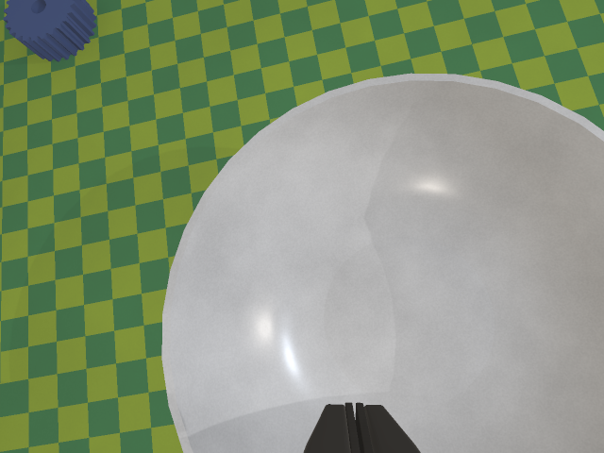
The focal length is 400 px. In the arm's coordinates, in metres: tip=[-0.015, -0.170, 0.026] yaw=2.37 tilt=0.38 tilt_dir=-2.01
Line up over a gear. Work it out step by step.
Gear: at (51, 25)
Spot straight below the gripper: (360, 377)
Error right in the picture ≈ -0.167 m
Error up in the picture ≈ 0.181 m
Picture right, in the arm's axes = (cos(yaw), sin(yaw)) = (cos(2.37), sin(2.37)) = (-0.717, 0.697)
Picture up, in the arm's axes = (-sin(yaw), cos(yaw)) = (-0.697, -0.717)
Move = error right × picture right + error up × picture up = -0.167 × (-0.717, 0.697) + 0.181 × (-0.697, -0.717) = (-0.006, -0.246) m
New position = tip + move = (-0.015, -0.170) + (-0.006, -0.246) = (-0.021, -0.416) m
Length of the move = √((-0.006)² + (-0.246)²) = 0.246 m
Already lined up (within 0.02 m)? 0.246 ≥ 0.02, so no
